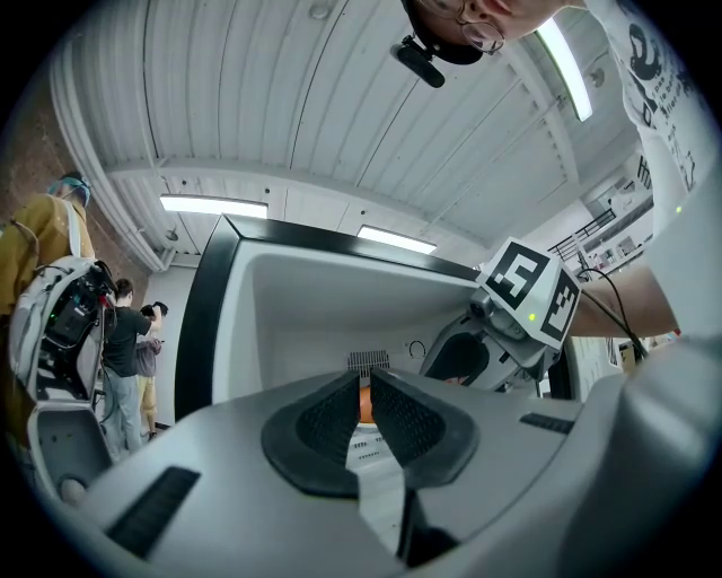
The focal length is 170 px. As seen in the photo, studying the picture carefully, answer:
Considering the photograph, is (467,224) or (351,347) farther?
(467,224)

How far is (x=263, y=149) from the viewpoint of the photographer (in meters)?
1.171

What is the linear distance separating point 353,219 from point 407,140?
1.151m

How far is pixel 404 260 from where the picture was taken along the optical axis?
144 mm

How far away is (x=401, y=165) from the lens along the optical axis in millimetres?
1513

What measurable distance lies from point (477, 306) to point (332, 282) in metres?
0.158

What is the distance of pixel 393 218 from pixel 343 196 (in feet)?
2.820

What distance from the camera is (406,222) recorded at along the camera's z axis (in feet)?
7.573

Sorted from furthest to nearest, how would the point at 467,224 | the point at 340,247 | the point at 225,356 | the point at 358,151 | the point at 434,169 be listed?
the point at 467,224 → the point at 434,169 → the point at 358,151 → the point at 340,247 → the point at 225,356

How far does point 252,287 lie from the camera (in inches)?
3.91

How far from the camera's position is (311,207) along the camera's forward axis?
190.3 centimetres

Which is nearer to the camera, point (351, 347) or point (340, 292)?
point (340, 292)

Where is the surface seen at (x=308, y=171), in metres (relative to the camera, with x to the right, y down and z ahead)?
(-0.544, -1.170, 1.472)

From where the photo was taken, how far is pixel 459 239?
2.423 m

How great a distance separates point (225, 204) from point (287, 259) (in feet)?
6.027

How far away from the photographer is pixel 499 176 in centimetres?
155.7

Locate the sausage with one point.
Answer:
(364, 401)

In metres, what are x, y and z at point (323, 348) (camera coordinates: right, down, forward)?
(-0.065, 0.099, 0.266)
